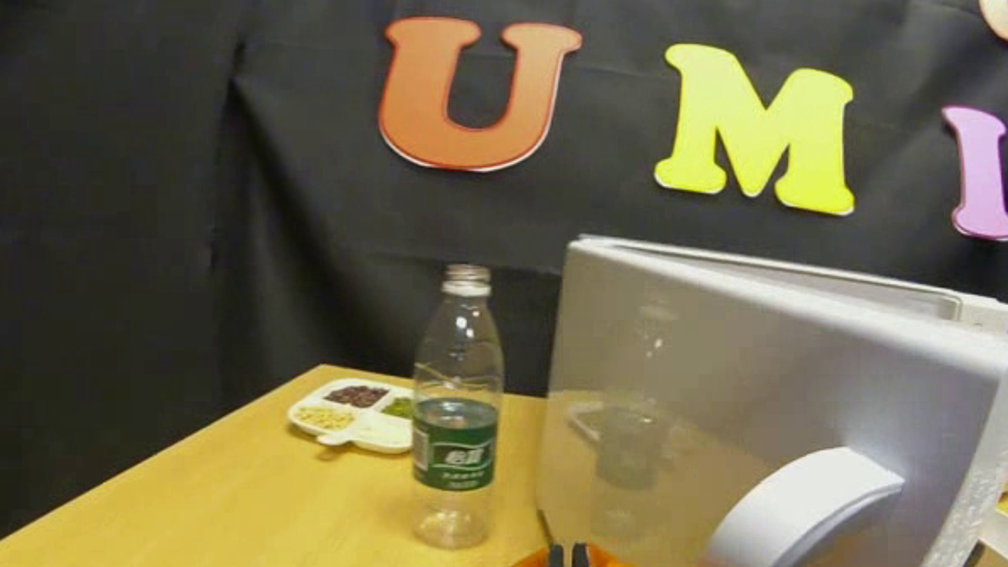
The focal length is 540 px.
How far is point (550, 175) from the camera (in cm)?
74.3
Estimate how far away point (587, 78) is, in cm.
73.1
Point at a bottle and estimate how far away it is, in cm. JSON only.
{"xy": [459, 351], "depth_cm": 31.8}
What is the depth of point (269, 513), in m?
0.32
